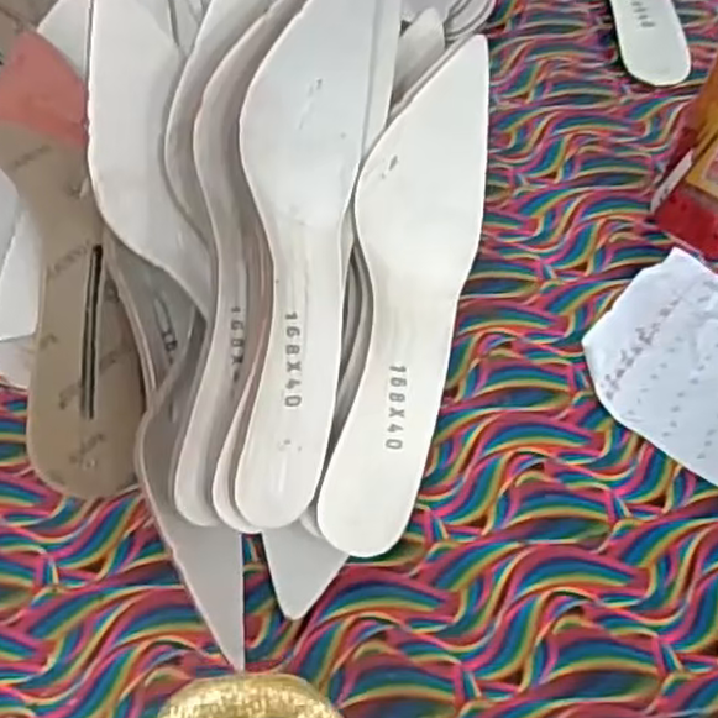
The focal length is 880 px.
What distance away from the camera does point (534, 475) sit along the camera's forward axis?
484 millimetres

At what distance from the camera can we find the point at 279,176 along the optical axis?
39.9cm

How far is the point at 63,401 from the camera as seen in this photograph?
0.415m

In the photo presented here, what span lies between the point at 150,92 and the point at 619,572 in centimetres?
32.8

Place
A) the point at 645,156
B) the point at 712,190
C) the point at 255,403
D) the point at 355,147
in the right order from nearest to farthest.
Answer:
the point at 255,403
the point at 355,147
the point at 712,190
the point at 645,156

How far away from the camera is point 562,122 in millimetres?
638

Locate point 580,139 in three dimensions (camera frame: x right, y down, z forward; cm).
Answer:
(16.0, -15.9, 63.1)

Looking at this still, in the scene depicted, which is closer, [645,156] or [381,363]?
[381,363]

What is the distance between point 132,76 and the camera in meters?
0.379

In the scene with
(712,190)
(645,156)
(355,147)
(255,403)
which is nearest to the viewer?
(255,403)

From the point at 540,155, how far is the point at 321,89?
0.872ft

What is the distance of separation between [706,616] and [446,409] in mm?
174

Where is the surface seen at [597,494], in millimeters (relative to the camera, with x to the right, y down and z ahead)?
(131, 75, 477)

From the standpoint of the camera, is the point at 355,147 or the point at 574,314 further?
the point at 574,314

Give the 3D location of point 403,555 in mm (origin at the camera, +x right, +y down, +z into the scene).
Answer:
(23, 103, 455)

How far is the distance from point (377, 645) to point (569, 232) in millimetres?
303

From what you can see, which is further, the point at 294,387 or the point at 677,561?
the point at 677,561

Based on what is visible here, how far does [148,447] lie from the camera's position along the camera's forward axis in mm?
391

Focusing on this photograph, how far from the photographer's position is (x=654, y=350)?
0.528 metres

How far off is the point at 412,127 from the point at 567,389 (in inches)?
7.04

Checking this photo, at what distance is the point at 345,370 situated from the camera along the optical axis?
43.1cm

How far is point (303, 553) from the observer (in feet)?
1.442

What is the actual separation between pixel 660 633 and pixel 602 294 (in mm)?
212
